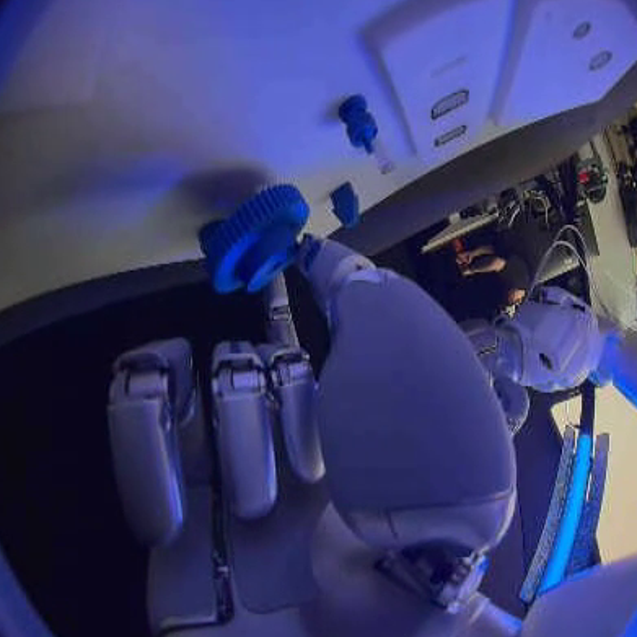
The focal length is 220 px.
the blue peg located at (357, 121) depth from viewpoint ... 8.1 centimeters
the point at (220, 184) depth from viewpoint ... 9.9 centimeters
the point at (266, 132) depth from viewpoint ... 8.1 centimeters
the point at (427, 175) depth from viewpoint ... 19.0 centimeters
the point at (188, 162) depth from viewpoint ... 7.4 centimeters
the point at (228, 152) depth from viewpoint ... 8.2 centimeters
